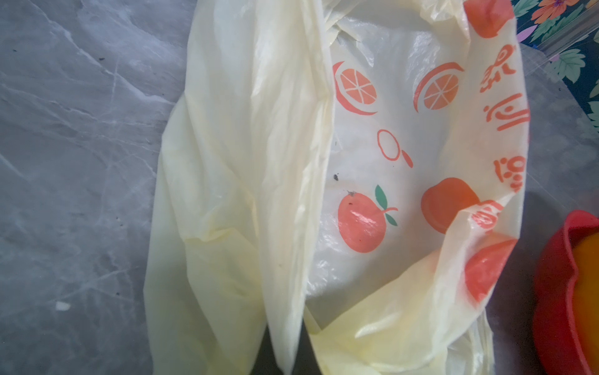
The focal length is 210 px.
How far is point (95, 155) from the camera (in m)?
0.126
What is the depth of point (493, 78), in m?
0.157
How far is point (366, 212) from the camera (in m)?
0.170
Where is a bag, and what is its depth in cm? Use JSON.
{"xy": [360, 217], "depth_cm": 16.7}
